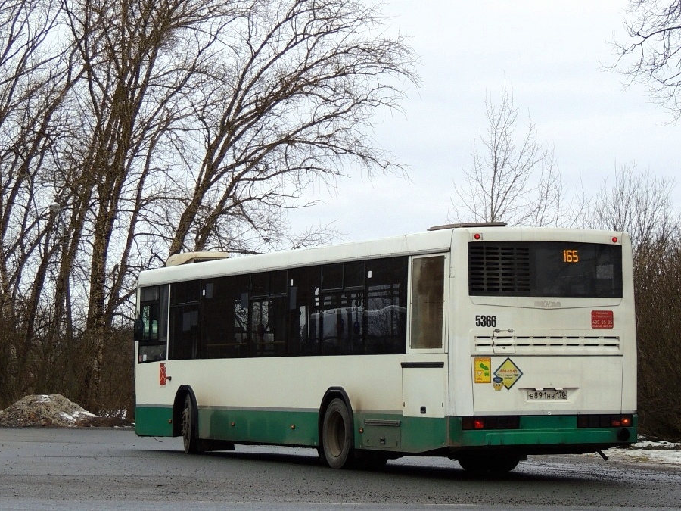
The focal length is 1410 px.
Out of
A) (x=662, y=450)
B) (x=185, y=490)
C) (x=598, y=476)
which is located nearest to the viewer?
(x=185, y=490)

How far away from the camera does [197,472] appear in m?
17.1

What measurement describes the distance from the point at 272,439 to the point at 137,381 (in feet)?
16.5

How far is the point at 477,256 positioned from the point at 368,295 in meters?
1.95

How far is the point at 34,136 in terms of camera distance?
1544 inches

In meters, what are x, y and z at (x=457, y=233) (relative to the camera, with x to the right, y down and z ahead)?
(1.31, -0.25, 15.77)

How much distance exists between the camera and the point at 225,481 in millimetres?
15409

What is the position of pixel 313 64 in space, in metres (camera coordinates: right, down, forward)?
(-0.77, -5.46, 40.30)

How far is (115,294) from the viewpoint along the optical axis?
37.8 meters

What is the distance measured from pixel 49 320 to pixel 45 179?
3.75 metres

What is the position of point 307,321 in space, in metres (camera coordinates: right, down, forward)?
(-0.43, 0.87, 18.54)

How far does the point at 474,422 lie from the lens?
15.3 meters

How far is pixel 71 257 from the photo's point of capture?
37.7 metres

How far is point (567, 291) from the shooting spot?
16.0 meters

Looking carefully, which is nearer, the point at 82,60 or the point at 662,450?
the point at 662,450

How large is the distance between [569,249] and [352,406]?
337 centimetres

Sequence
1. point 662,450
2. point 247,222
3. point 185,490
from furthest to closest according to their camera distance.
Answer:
point 247,222, point 662,450, point 185,490

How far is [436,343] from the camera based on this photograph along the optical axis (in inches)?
621

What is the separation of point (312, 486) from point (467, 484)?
6.01ft

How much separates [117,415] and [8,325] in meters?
3.67

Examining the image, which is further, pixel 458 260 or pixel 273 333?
pixel 273 333

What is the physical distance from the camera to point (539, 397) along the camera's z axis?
15.6m

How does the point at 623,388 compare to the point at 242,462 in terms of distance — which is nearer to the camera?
the point at 623,388
